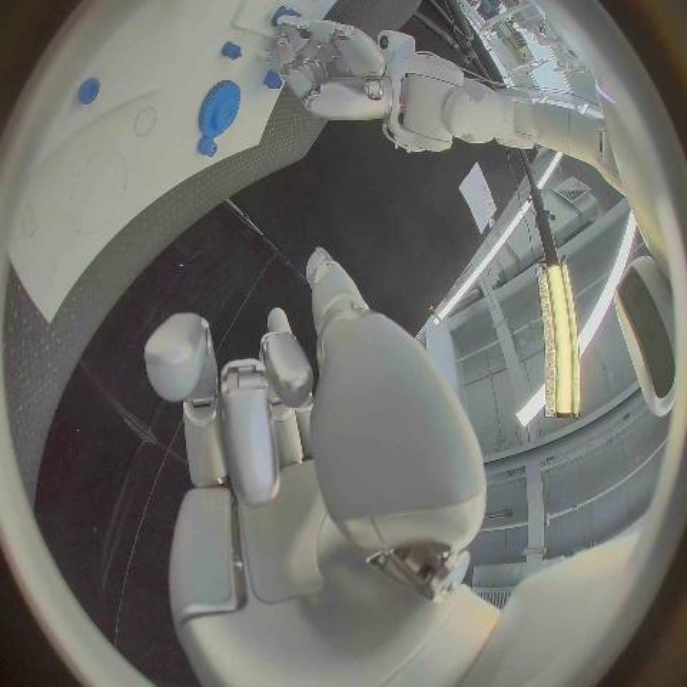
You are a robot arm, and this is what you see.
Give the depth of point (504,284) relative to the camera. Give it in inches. 97 inches.
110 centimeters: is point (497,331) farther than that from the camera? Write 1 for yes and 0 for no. 1
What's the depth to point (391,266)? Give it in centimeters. 109 centimeters.
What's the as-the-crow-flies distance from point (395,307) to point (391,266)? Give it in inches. 9 inches.
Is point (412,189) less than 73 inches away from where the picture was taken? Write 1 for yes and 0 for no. 1
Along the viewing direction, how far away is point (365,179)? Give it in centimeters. 86 centimeters.
